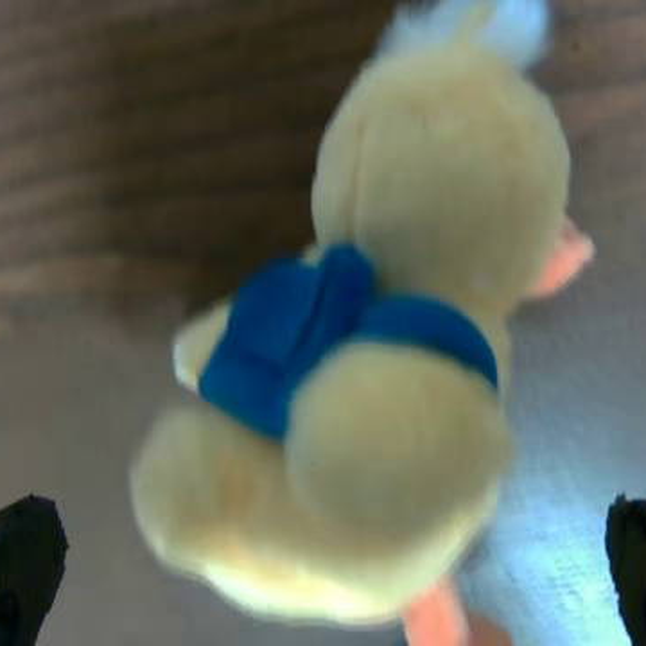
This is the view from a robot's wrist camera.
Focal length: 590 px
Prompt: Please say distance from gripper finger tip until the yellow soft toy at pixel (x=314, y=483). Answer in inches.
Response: approx 0.7 in

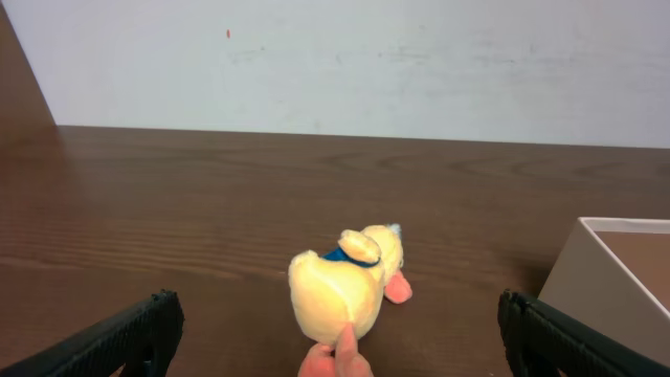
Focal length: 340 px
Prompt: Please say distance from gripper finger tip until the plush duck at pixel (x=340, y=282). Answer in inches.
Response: approx 5.7 in

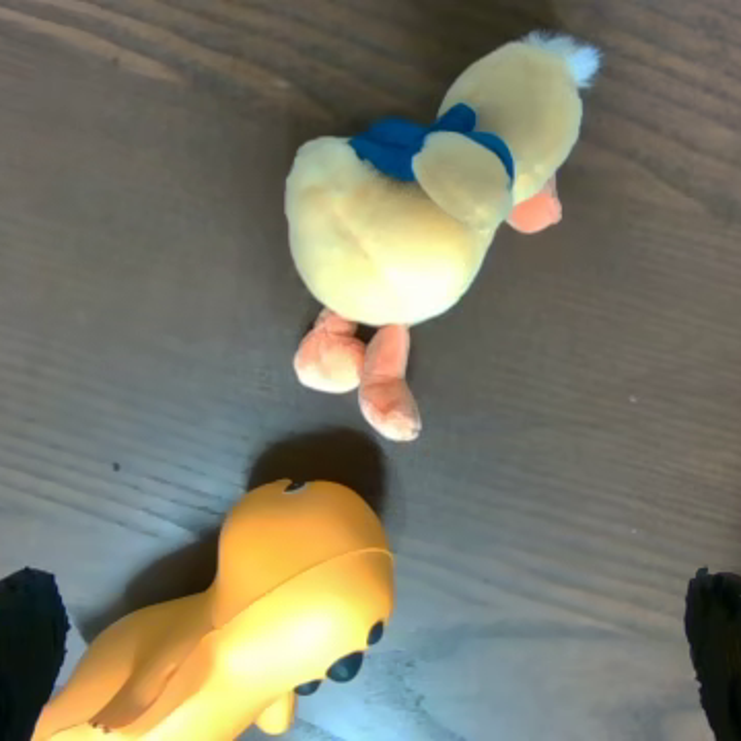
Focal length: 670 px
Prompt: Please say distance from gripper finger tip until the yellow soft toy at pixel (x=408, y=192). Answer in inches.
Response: approx 5.6 in

